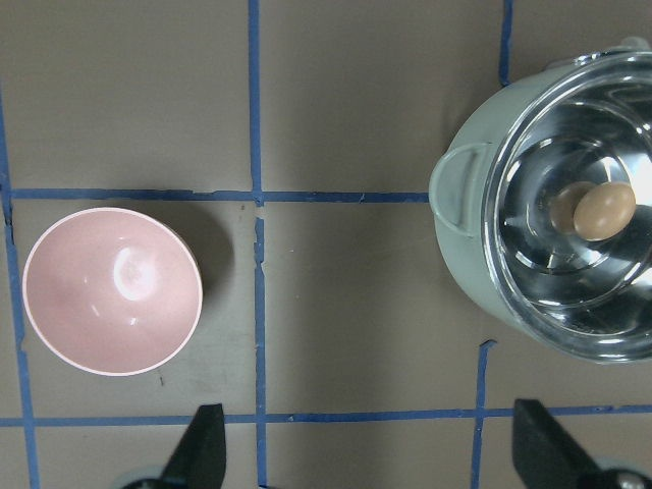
TCP lateral offset to the egg at (605, 211) - Right: 8.7 inches
the pink bowl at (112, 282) left or right of hand - Left
fingers-to-egg at (605, 211) vertical offset, gripper frame - Up: 2.4 inches
forward distance from the gripper tips along the tool axis to the egg at (605, 211) - 9.6 inches
